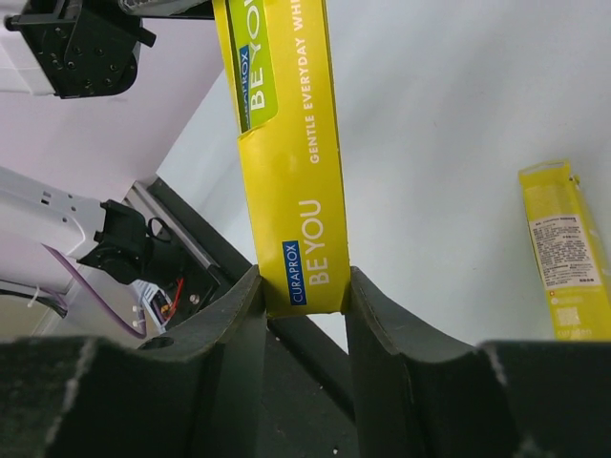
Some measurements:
Prompt: How far from pixel (x=79, y=289) is pixel (x=263, y=174), in m?
Response: Pixel (x=263, y=174) and pixel (x=79, y=289) are 0.795 m apart.

Prompt: How far from pixel (x=316, y=49) is pixel (x=496, y=293), in m?
Response: Pixel (x=496, y=293) and pixel (x=316, y=49) are 0.274 m apart.

Prompt: How far from pixel (x=335, y=279) is pixel (x=49, y=139), in m?
Response: Pixel (x=49, y=139) and pixel (x=335, y=279) are 0.730 m apart.

